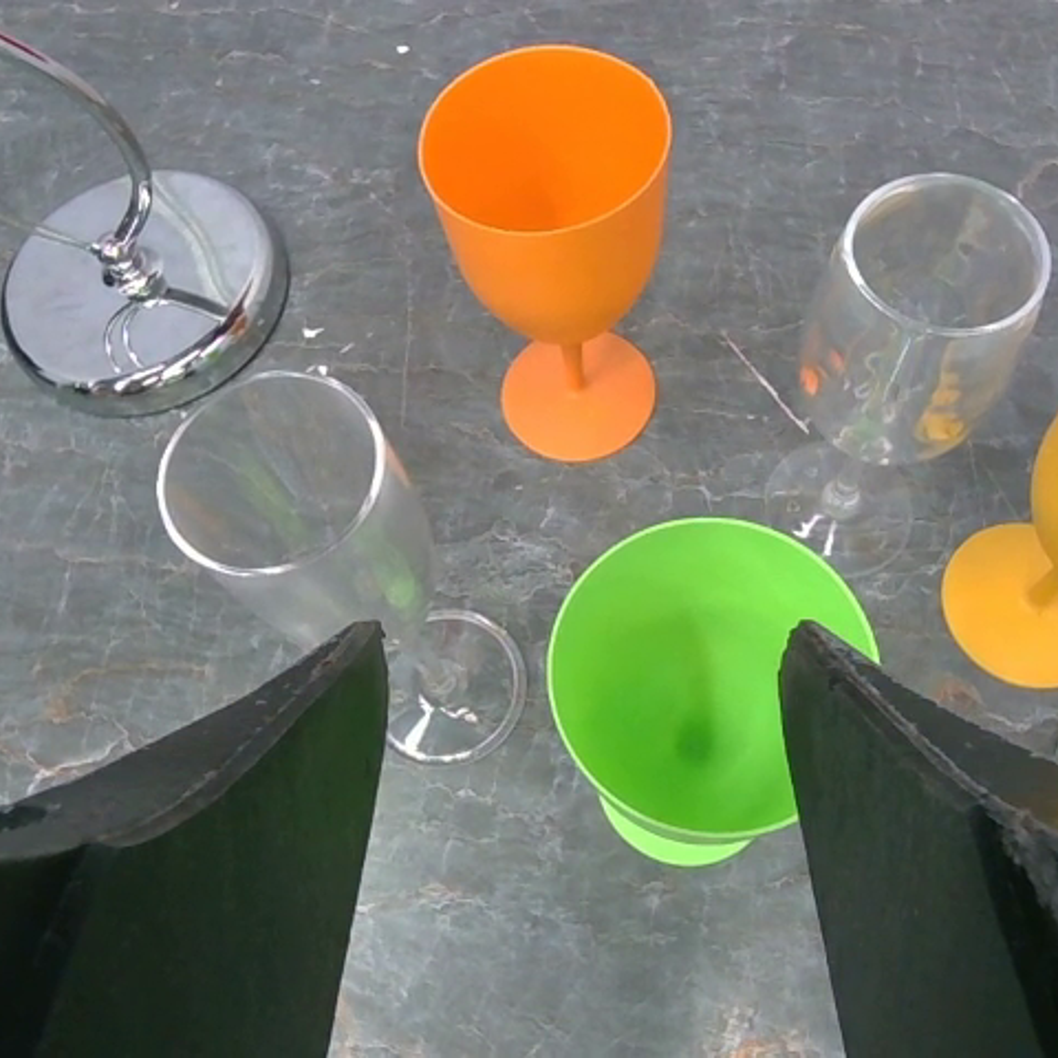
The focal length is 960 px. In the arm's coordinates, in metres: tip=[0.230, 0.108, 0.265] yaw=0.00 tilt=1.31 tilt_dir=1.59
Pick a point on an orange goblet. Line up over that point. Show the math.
Orange goblet: at (547, 126)
Spot straight below the gripper: (628, 830)
Gap right in the picture ≈ -0.022 m
Gap up in the picture ≈ 0.233 m
Picture right, in the arm's axes = (cos(yaw), sin(yaw)) = (cos(0.00), sin(0.00)) = (1.000, 0.000)
Picture up, in the arm's axes = (-sin(yaw), cos(yaw)) = (0.000, 1.000)
Move = gap right * picture right + gap up * picture up = -0.022 * (1.000, 0.000) + 0.233 * (0.000, 1.000) = (-0.022, 0.233) m
Target = tip + move = (0.230, 0.108) + (-0.022, 0.233) = (0.208, 0.341) m
Length of the move = sqrt((-0.022)^2 + 0.233^2) = 0.234 m
Lined up before the move (within 0.02 m)? 0.234 >= 0.02, so no
